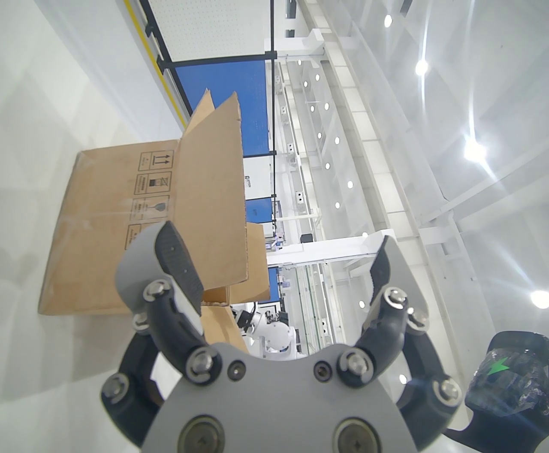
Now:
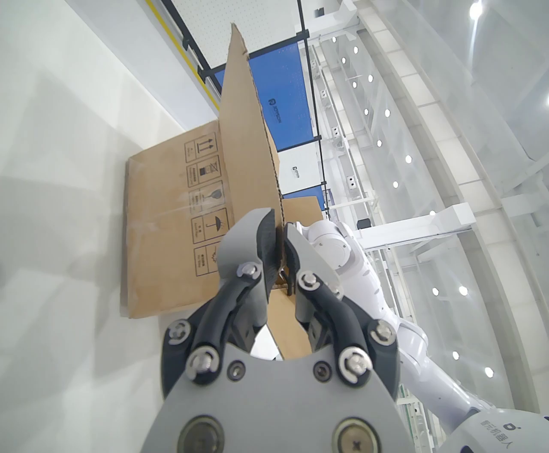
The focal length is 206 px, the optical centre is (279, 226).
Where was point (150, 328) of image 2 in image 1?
[76, 355]
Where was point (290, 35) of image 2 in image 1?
[259, 52]
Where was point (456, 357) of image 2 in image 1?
hidden
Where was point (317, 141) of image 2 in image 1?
[272, 156]
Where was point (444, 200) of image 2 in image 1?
[374, 224]
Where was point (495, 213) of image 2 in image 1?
[413, 240]
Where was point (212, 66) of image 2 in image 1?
[174, 59]
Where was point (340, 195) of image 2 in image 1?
[288, 208]
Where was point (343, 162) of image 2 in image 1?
[294, 177]
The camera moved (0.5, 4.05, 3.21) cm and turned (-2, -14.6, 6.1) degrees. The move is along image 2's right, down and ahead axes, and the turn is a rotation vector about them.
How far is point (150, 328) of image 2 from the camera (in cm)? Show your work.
Match in image 1: (76, 355)
Lens distortion: too large to triangulate
Depth by eye ≈ 29.0 cm
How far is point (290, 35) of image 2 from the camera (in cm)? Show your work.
Match in image 1: (259, 52)
Lens distortion: too large to triangulate
Depth by eye ≈ 186.7 cm
